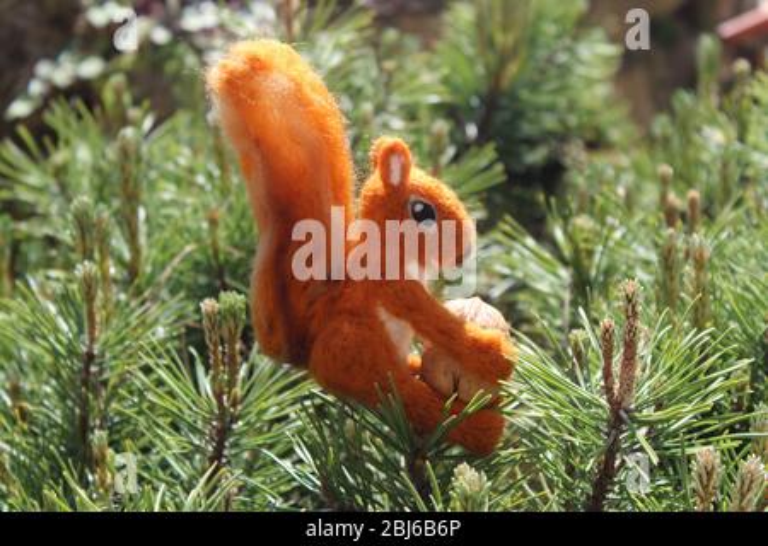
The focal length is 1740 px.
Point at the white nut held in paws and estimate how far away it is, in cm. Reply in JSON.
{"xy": [448, 365], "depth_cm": 65.2}
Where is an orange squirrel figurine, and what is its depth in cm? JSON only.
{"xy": [347, 307], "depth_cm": 65.7}
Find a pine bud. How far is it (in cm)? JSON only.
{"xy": [130, 195], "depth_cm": 84.4}
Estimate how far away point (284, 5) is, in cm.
91.3
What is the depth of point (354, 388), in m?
0.66
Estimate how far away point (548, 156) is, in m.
1.07
